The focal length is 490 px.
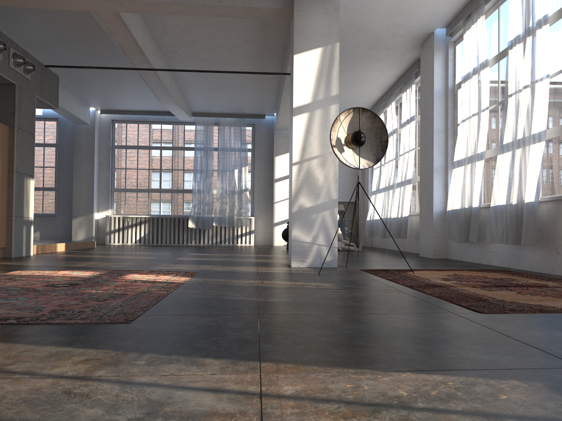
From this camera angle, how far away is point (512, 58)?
6.23m

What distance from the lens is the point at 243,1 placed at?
6.28 metres

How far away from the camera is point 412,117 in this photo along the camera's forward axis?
33.9 feet

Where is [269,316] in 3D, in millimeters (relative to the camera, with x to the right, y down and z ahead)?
(-170, 511, 2599)

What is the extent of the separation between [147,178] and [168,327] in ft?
43.1

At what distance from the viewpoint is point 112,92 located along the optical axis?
12.5 meters

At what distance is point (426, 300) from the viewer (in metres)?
3.28

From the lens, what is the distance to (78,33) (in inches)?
343

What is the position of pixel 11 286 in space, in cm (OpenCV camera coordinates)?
(-220, 50, 369)

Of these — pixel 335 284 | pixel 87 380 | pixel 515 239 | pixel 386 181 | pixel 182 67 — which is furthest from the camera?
pixel 386 181

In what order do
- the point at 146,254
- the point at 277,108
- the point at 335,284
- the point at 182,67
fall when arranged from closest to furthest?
the point at 335,284, the point at 146,254, the point at 182,67, the point at 277,108

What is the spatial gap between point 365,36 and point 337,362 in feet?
26.5

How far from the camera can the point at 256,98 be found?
1291 cm

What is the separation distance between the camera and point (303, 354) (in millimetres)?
1803

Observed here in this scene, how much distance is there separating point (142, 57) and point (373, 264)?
5469 millimetres

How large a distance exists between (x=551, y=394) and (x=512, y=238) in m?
4.76

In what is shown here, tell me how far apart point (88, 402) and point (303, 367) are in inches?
26.5

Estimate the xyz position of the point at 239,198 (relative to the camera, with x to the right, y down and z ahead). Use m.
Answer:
(-1.85, -0.68, 14.48)

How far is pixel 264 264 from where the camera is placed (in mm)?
6557

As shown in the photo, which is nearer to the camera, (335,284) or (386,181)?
(335,284)

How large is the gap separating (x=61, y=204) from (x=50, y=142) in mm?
1881

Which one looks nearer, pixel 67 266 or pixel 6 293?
pixel 6 293

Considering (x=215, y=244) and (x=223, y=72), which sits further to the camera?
(x=215, y=244)
